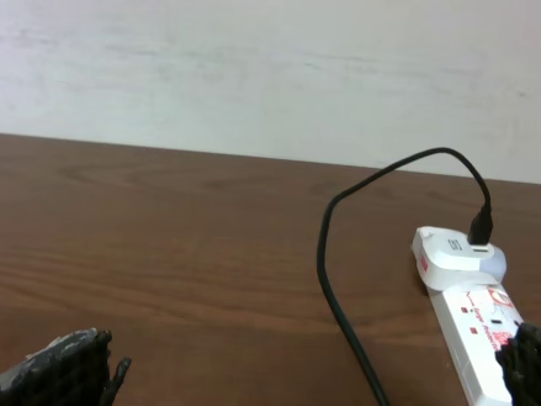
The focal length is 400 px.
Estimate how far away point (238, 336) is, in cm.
31.1
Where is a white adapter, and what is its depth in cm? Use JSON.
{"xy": [460, 267], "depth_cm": 32.9}
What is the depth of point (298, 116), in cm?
57.2
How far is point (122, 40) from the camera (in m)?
0.53
